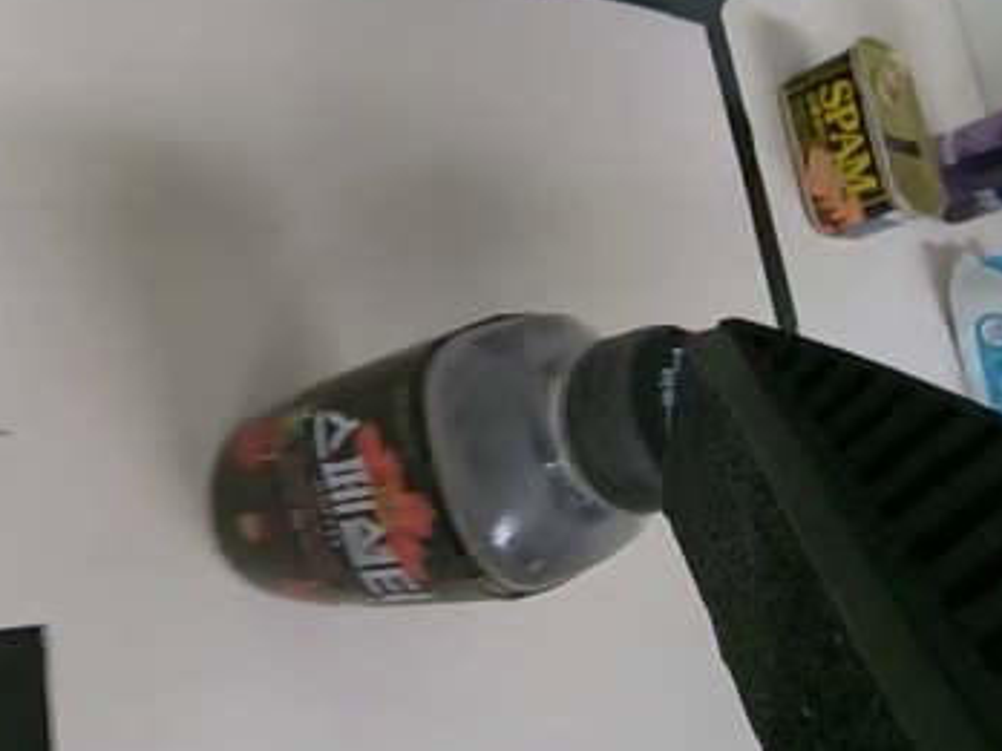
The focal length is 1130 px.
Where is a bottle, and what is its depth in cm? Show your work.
Pixel: (476, 464)
Edges: (445, 336), (461, 601)
Size in the image = sqrt((461 - 445)^2 + (601 - 336)^2) = 265 px
Real size: about 6.3 cm
Depth = focal length * real size / size in the image = 1130 * 6.3 / 265 = 26.9 cm
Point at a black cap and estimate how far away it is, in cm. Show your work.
Pixel: (617, 407)
Edges: (606, 496), (634, 332)
Size in the image = sqrt((634 - 606)^2 + (496 - 332)^2) = 166 px
Real size: about 3.7 cm
Depth = focal length * real size / size in the image = 1130 * 3.7 / 166 = 25.2 cm
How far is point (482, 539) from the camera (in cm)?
25.6
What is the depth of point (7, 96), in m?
0.35
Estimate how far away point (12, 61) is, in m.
0.36
